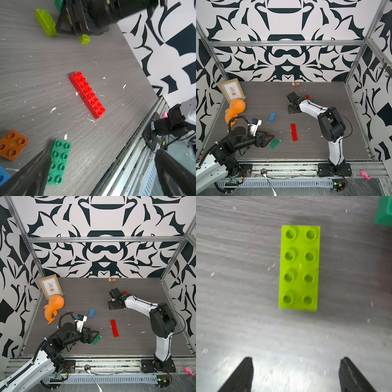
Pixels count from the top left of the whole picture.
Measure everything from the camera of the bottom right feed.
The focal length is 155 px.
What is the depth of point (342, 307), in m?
0.144
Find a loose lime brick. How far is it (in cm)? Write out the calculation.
Position in the image: (299, 267)
Opposite edges: (280, 267), (318, 269)
Apparent span = sqrt((318 - 280)**2 + (269 - 267)**2) = 38 px
Physical span ~ 3.2 cm
Depth = focal length * physical span / apparent span = 155 * 3.2 / 38 = 13.1 cm
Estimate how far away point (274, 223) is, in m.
0.149
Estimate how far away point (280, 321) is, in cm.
14.8
